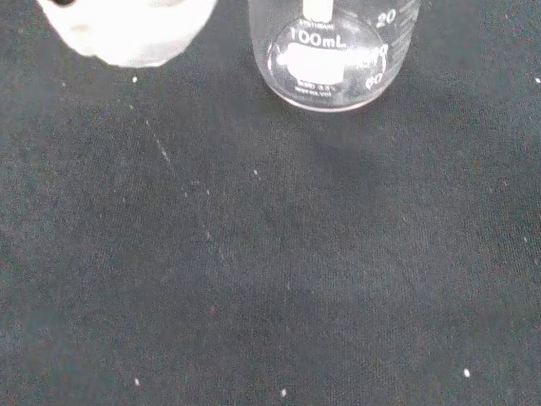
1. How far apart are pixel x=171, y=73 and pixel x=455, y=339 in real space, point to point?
About 12.0 cm, straight-line.
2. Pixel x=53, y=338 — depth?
It's 14.9 cm away.
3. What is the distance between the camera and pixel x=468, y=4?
Depth: 21.4 cm.
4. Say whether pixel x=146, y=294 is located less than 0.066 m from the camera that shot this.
No.
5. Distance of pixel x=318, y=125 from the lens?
It's about 18.5 cm away.
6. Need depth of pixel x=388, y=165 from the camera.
Approximately 17.9 cm.
